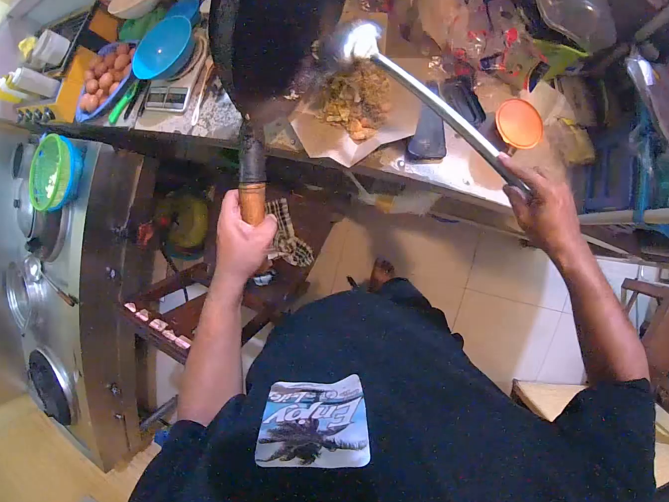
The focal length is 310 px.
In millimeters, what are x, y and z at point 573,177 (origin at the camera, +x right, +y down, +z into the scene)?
(498, -149, 485)

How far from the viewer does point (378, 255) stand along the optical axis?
4.478ft

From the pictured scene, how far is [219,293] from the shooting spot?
37.6 cm

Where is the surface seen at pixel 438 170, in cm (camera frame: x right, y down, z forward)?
(19.7, -15.2, 54.7)

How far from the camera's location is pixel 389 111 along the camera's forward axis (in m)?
0.53

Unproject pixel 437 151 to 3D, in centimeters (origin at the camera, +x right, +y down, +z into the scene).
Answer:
(19.1, -18.4, 53.1)

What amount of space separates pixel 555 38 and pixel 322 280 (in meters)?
1.23

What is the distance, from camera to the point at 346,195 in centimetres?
136.0

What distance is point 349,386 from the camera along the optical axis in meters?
0.26

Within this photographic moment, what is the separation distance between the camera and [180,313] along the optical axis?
2.348 feet

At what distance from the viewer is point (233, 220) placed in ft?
1.28

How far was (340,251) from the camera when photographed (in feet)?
4.52

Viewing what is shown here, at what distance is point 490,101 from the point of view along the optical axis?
0.52 meters
